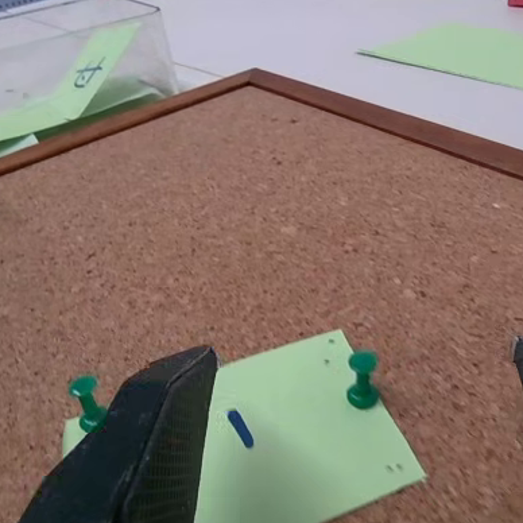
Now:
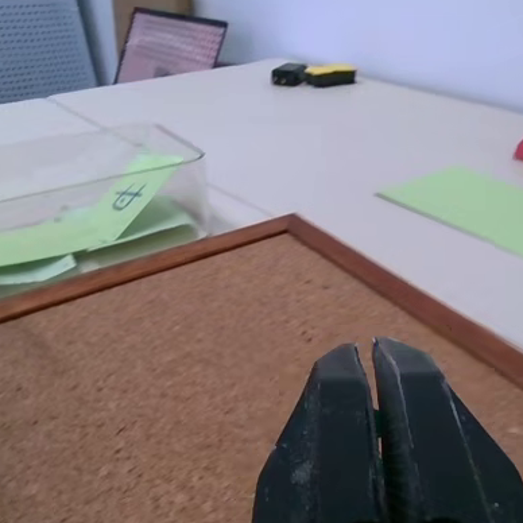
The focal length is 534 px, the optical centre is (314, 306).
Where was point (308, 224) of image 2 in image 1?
[270, 74]
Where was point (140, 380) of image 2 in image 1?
[107, 216]
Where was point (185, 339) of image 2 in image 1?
[150, 178]
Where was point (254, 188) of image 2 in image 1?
[213, 61]
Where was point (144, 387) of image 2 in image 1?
[112, 220]
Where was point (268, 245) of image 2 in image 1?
[230, 97]
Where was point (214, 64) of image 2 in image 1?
out of view
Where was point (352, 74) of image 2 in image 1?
out of view
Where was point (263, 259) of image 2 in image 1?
[226, 108]
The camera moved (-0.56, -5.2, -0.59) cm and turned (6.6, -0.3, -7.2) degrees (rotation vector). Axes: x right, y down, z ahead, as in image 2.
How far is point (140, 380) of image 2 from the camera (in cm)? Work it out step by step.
In image 1: (107, 216)
Lens distortion: small
With the camera's turn undone = (107, 216) rotated by (-6.6, 0.3, 7.2) degrees = (122, 254)
Shift in y = 254 - 380 = -126 px
Pixels from centre = 254 - 306 = -52 px
Depth = (focal length * move down - pixels from centre * move ahead) / shift = (534 * (-5.2) - (-52) * (-0.59)) / (-126) = (-2776.8 - 30.68) / (-126) = -2807.48 / (-126) = 22.3 cm
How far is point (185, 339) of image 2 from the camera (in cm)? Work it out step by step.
In image 1: (150, 178)
Lens distortion: small
With the camera's turn undone = (150, 178) rotated by (-6.6, 0.3, 7.2) degrees = (170, 223)
Shift in y = 223 - 339 = -116 px
Pixels from centre = 223 - 306 = -83 px
Depth = (focal length * move down - pixels from centre * move ahead) / shift = (534 * (-5.2) - (-83) * (-0.59)) / (-116) = (-2776.8 - 48.97) / (-116) = -2825.77 / (-116) = 24.4 cm
